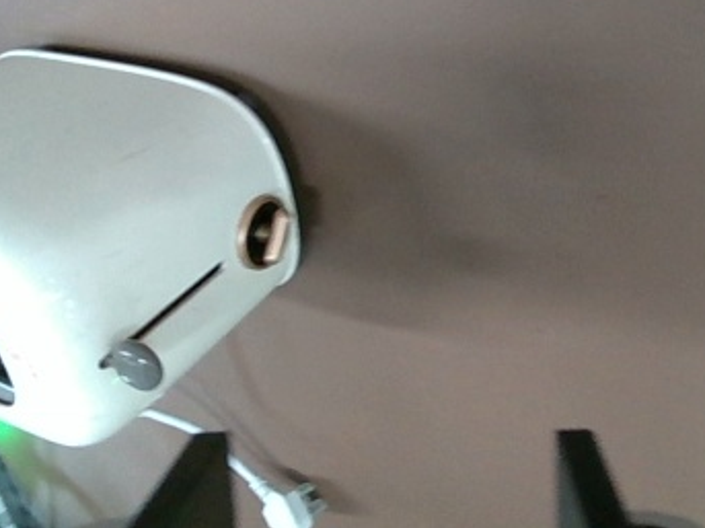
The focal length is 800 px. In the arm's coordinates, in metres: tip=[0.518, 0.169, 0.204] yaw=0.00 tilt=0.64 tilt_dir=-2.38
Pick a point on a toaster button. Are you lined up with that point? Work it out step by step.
Toaster button: pixel (134, 362)
Where the gripper would land if lowered straight down: (673, 57)
Offset right in the image ≈ -0.170 m
Offset up in the image ≈ -0.109 m
Image right, in the arm's axes = (cos(yaw), sin(yaw)) = (cos(0.00), sin(0.00)) = (1.000, 0.000)
Image up, in the arm's axes = (-sin(yaw), cos(yaw)) = (0.000, 1.000)
Move = offset right × image right + offset up × image up = -0.170 × (1.000, 0.000) + (-0.109) × (0.000, 1.000) = (-0.170, -0.109) m
Target = tip + move = (0.518, 0.169) + (-0.170, -0.109) = (0.348, 0.060) m
Distance to move = √((-0.170)² + (-0.109)²) = 0.202 m
Lined up (within 0.02 m)? 0.202 ≥ 0.02, so no
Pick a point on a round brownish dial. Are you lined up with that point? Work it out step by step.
Round brownish dial: pixel (266, 235)
Where the gripper would land if lowered straight down: (673, 57)
Offset right in the image ≈ -0.183 m
Offset up in the image ≈ -0.113 m
Image right, in the arm's axes = (cos(yaw), sin(yaw)) = (cos(0.00), sin(0.00)) = (1.000, 0.000)
Image up, in the arm's axes = (-sin(yaw), cos(yaw)) = (0.000, 1.000)
Move = offset right × image right + offset up × image up = -0.183 × (1.000, 0.000) + (-0.113) × (0.000, 1.000) = (-0.183, -0.113) m
Target = tip + move = (0.518, 0.169) + (-0.183, -0.113) = (0.335, 0.056) m
Distance to move = √((-0.183)² + (-0.113)²) = 0.215 m
Lined up (within 0.02 m)? 0.215 ≥ 0.02, so no
